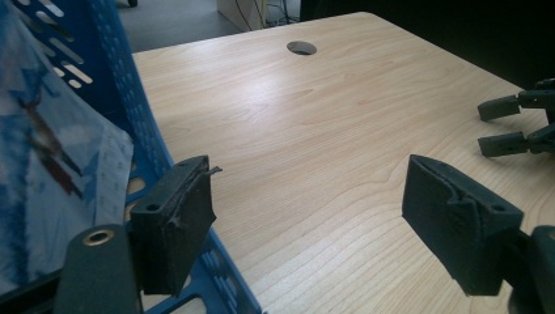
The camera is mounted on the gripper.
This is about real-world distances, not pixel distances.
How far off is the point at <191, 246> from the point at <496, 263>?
7.8 cm
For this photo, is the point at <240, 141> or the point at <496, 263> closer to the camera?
the point at <496, 263>
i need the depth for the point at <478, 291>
6.9 cm
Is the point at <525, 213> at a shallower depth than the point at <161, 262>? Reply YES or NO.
NO
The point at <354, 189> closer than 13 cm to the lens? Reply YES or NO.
NO
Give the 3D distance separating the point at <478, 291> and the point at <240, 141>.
25.3 cm
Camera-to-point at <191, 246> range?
8.1 cm
